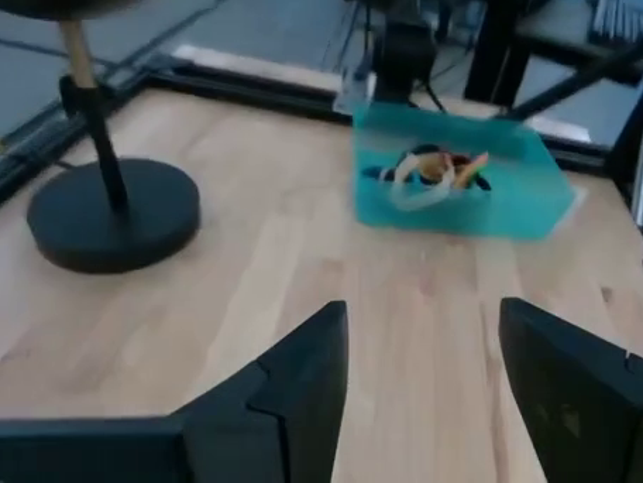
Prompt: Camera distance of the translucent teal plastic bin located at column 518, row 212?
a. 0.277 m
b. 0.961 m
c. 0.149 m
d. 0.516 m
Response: d

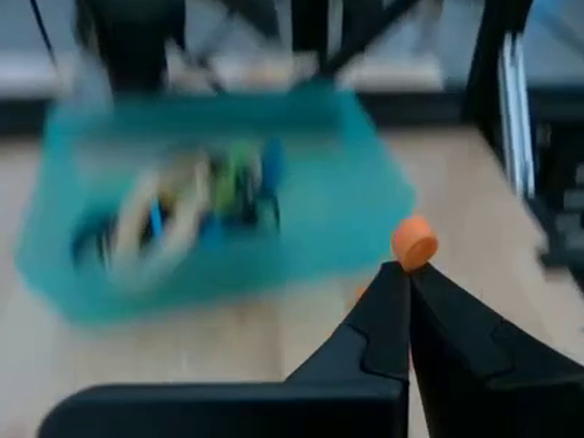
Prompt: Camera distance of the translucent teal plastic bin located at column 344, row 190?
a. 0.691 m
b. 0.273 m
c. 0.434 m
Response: c

